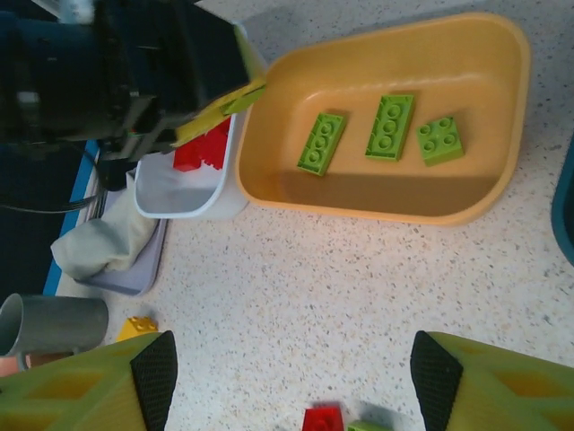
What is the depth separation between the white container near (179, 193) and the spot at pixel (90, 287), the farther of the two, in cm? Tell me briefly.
7.8 centimeters behind.
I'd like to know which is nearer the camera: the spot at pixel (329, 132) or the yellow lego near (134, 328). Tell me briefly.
That would be the spot at pixel (329, 132).
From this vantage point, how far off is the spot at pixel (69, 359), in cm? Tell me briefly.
Somewhere near 7.3 centimeters.
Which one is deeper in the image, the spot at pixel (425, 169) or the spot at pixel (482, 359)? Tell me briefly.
Farther: the spot at pixel (425, 169)
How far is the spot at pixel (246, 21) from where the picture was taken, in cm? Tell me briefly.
Roughly 50.8 centimeters from the viewpoint.
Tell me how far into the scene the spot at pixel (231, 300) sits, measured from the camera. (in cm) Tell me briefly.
Roughly 40.4 centimeters.
